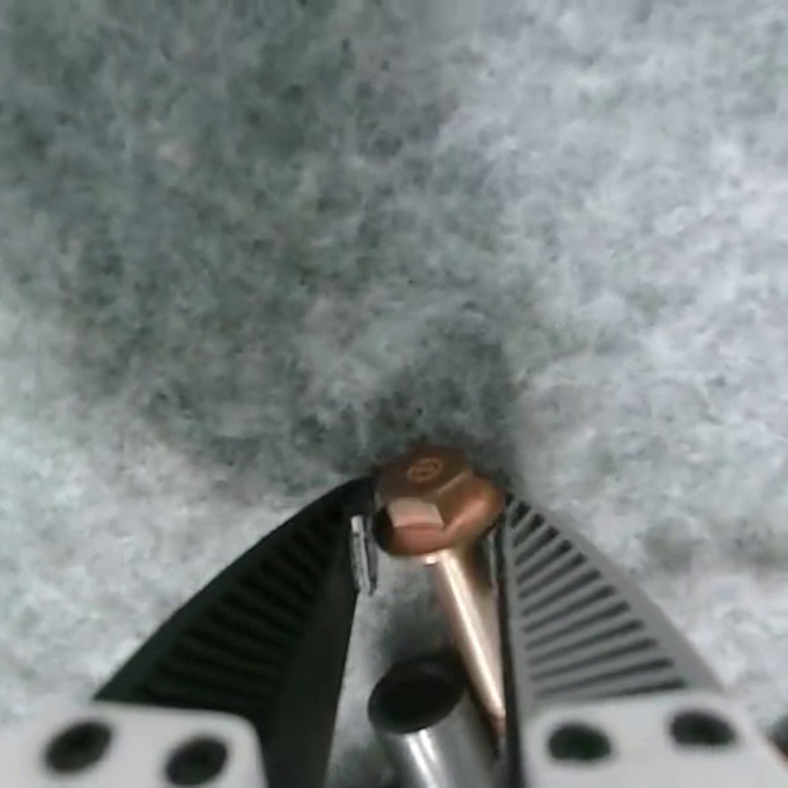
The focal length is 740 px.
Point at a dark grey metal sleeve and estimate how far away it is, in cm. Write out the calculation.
Location: (426, 721)
Endpoints: (386, 751), (477, 709)
Apparent size = √((477 - 386)² + (751 - 709)²) = 100 px
Physical size ≈ 1.6 cm
Distance = focal length × physical size / apparent size = 740 × 1.6 / 100 = 11.8 cm
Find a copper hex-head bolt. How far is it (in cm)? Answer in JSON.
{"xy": [440, 504], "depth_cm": 10.4}
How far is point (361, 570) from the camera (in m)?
0.108
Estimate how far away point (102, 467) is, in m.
0.113
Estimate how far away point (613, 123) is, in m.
0.103
